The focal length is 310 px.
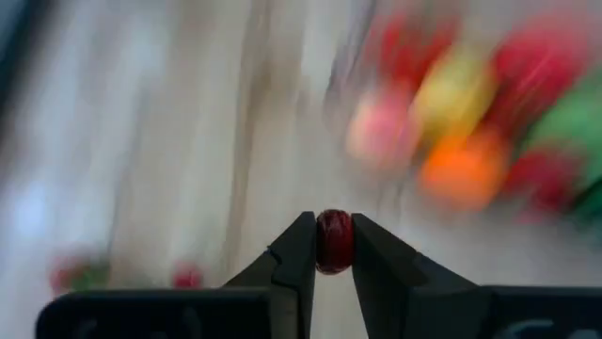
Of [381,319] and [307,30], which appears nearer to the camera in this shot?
[381,319]

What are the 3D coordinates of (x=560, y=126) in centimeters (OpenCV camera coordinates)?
(16.8, -3.0, 19.7)

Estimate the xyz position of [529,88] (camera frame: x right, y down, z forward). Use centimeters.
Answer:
(15.2, -5.6, 20.3)

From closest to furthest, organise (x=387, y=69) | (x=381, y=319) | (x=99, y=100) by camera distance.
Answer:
(x=381, y=319) → (x=387, y=69) → (x=99, y=100)

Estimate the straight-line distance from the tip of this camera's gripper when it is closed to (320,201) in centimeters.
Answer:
12.5

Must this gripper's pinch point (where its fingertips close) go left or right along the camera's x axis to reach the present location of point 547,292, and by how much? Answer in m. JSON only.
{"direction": "right", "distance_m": 0.019}

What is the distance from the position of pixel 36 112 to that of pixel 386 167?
0.314 meters

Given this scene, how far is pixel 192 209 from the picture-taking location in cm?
24.1

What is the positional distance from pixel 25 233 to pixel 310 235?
28.4 cm

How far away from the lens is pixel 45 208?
25.1 centimetres

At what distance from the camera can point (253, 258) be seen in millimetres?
229

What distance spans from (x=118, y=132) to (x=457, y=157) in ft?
0.885

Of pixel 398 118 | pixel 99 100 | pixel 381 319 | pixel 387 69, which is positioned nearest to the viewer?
pixel 381 319

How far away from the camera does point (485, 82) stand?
200 millimetres

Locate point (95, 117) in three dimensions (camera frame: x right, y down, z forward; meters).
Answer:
(-0.185, -0.049, 0.268)

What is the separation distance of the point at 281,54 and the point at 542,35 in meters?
0.192

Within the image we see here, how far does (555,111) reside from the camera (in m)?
0.200

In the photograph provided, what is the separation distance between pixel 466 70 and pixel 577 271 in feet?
0.524

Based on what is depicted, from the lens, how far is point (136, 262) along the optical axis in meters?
0.235

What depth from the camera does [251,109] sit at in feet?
0.846

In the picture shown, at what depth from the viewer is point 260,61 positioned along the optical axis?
26.8 cm

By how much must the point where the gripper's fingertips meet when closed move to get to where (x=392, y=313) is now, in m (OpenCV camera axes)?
(0.009, 0.011, -0.044)

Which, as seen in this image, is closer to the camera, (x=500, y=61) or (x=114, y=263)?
(x=500, y=61)

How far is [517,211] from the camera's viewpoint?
0.727ft

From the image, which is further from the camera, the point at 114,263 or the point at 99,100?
the point at 99,100

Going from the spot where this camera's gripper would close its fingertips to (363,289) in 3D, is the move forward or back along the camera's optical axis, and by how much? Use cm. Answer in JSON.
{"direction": "back", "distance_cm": 2.4}

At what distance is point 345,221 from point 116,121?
9.92 inches
